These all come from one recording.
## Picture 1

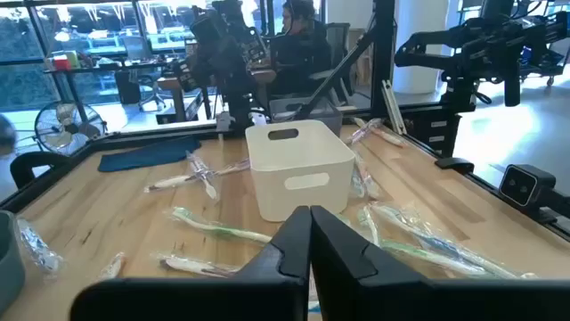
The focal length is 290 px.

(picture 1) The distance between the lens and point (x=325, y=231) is 3 inches.
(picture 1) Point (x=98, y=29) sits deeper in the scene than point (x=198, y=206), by 136 inches.
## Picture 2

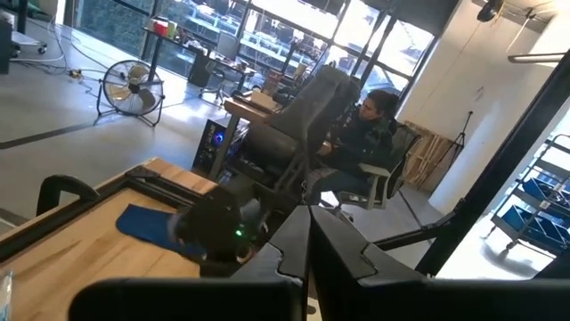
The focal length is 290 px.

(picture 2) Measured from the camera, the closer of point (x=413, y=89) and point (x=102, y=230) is point (x=102, y=230).
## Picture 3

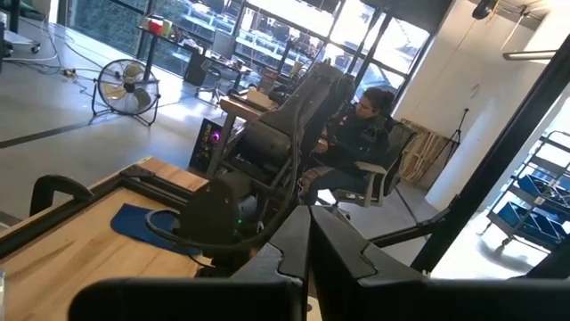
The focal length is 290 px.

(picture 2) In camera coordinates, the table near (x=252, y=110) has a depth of 76 inches.
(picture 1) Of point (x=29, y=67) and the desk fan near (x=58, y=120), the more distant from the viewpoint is point (x=29, y=67).
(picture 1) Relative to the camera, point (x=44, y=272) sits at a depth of 13 inches.
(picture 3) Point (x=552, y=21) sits 140 inches from the camera.
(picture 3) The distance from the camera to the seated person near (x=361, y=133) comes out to 76 inches.
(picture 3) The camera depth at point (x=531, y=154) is 161 inches.
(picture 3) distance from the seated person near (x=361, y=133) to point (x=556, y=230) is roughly 152 inches
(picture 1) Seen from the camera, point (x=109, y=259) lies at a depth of 13 inches.
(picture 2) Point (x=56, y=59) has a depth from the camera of 144 inches.
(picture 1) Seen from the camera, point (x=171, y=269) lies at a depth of 13 inches.
